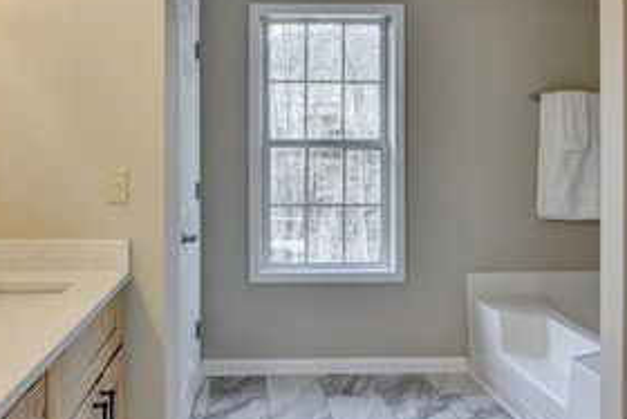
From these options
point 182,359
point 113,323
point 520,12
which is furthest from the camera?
point 520,12

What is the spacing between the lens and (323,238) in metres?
3.91

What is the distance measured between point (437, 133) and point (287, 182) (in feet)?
2.99

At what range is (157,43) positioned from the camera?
2150 millimetres

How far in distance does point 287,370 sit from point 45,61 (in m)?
2.35

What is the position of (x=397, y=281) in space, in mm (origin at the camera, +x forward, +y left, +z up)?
(3895, -474, -397)

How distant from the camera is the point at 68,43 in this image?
213cm

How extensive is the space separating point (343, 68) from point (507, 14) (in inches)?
39.2

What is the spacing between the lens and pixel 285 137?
384 cm

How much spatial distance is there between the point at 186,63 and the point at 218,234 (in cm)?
118

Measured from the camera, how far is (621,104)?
206cm

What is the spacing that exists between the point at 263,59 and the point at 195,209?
0.98 m

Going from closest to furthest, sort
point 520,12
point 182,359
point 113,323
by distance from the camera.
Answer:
point 113,323, point 182,359, point 520,12

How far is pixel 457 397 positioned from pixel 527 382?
0.47 m

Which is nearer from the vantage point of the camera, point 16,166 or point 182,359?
point 16,166

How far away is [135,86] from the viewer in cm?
216

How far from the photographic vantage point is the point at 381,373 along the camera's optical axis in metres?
3.92

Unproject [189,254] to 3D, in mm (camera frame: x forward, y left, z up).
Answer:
(3166, 588, -202)

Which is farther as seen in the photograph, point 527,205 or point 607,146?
point 527,205

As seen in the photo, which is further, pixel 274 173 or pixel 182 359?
pixel 274 173

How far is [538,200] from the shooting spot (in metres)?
3.89

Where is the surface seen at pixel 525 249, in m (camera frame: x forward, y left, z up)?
(3.97, -1.22, -0.22)

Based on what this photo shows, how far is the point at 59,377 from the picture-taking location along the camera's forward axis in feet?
4.94
